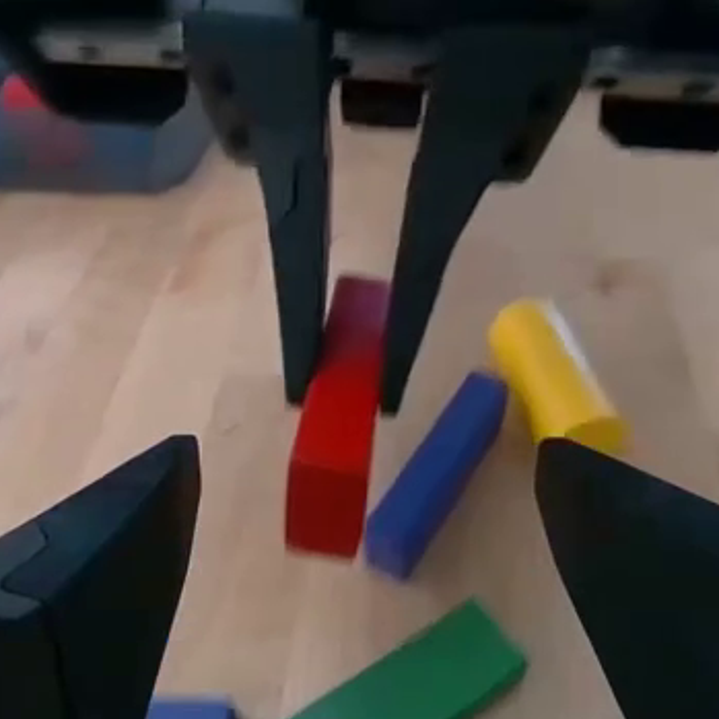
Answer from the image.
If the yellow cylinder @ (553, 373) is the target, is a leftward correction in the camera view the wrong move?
yes
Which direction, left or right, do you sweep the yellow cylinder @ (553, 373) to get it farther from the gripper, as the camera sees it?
right
